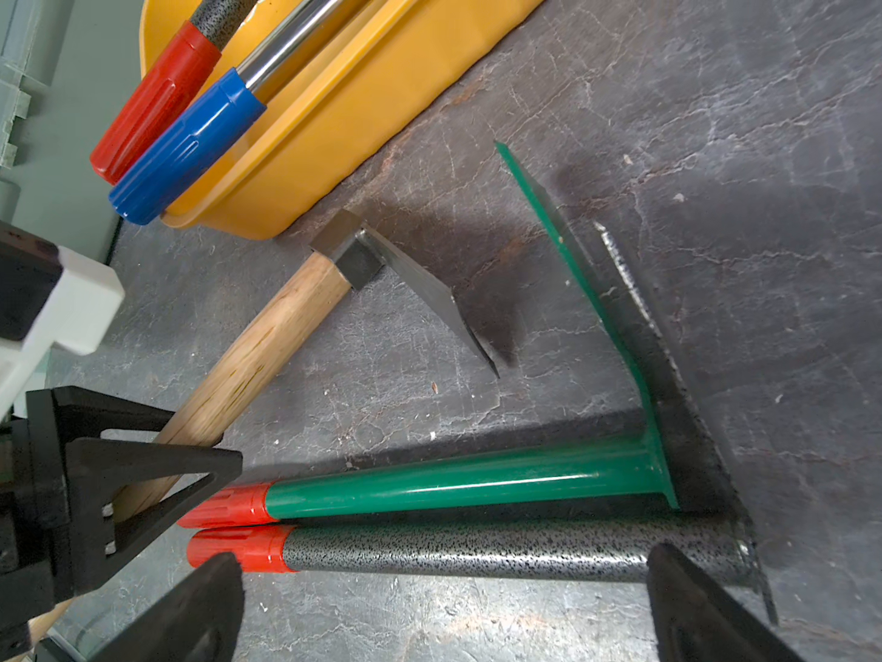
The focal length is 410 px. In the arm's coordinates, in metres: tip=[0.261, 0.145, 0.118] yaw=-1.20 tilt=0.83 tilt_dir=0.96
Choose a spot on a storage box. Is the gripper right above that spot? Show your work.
Storage box: at (322, 138)
Going straight down, the gripper lands at: (548, 526)
Gap right in the image ≈ -0.114 m
Gap up in the image ≈ 0.189 m
Image right, in the arm's axes = (cos(yaw), sin(yaw)) = (cos(-1.20), sin(-1.20)) = (0.362, -0.932)
Image up, in the arm's axes = (-sin(yaw), cos(yaw)) = (0.932, 0.362)
Move = gap right · image right + gap up · image up = -0.114 · (0.362, -0.932) + 0.189 · (0.932, 0.362) = (0.135, 0.175) m
Target = tip + move = (0.261, 0.145) + (0.135, 0.175) = (0.396, 0.320) m
Length of the move = √(0.135² + 0.175²) = 0.221 m
Lined up (within 0.02 m)? 0.221 ≥ 0.02, so no
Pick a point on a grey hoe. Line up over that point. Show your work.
Grey hoe: at (498, 545)
Going straight down, the gripper lands at: (548, 526)
Gap right in the image ≈ -0.022 m
Gap up in the image ≈ -0.009 m
Image right, in the arm's axes = (cos(yaw), sin(yaw)) = (cos(-1.20), sin(-1.20)) = (0.362, -0.932)
Image up, in the arm's axes = (-sin(yaw), cos(yaw)) = (0.932, 0.362)
Move = gap right · image right + gap up · image up = -0.022 · (0.362, -0.932) + (-0.009) · (0.932, 0.362) = (-0.016, 0.017) m
Target = tip + move = (0.261, 0.145) + (-0.016, 0.017) = (0.245, 0.162) m
Length of the move = √((-0.016)² + 0.017²) = 0.023 m
Lined up already (within 0.02 m)? 0.023 ≥ 0.02, so no
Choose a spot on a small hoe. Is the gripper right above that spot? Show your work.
Small hoe: at (270, 341)
Going straight down, the gripper lands at: (548, 526)
Gap right in the image ≈ -0.139 m
Gap up in the image ≈ 0.080 m
Image right, in the arm's axes = (cos(yaw), sin(yaw)) = (cos(-1.20), sin(-1.20)) = (0.362, -0.932)
Image up, in the arm's axes = (-sin(yaw), cos(yaw)) = (0.932, 0.362)
Move = gap right · image right + gap up · image up = -0.139 · (0.362, -0.932) + 0.080 · (0.932, 0.362) = (0.024, 0.159) m
Target = tip + move = (0.261, 0.145) + (0.024, 0.159) = (0.285, 0.304) m
Length of the move = √(0.024² + 0.159²) = 0.161 m
Lined up (within 0.02 m)? 0.161 ≥ 0.02, so no
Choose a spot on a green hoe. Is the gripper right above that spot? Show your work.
Green hoe: at (454, 481)
Going straight down, the gripper lands at: (548, 526)
Gap right in the image ≈ -0.045 m
Gap up in the image ≈ 0.014 m
Image right, in the arm's axes = (cos(yaw), sin(yaw)) = (cos(-1.20), sin(-1.20)) = (0.362, -0.932)
Image up, in the arm's axes = (-sin(yaw), cos(yaw)) = (0.932, 0.362)
Move = gap right · image right + gap up · image up = -0.045 · (0.362, -0.932) + 0.014 · (0.932, 0.362) = (-0.003, 0.047) m
Target = tip + move = (0.261, 0.145) + (-0.003, 0.047) = (0.258, 0.192) m
Length of the move = √((-0.003)² + 0.047²) = 0.047 m
Lined up (within 0.02 m)? 0.047 ≥ 0.02, so no
